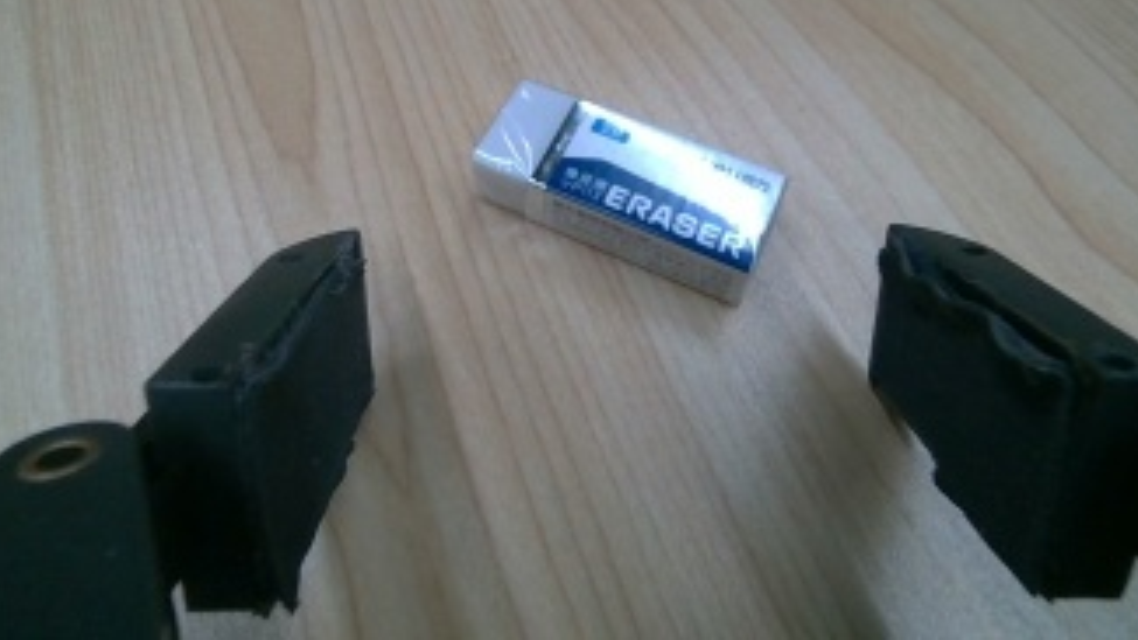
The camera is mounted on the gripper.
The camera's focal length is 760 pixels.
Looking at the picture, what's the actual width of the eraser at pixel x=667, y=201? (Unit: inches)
0.7 in
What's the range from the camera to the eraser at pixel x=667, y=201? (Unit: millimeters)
105 mm
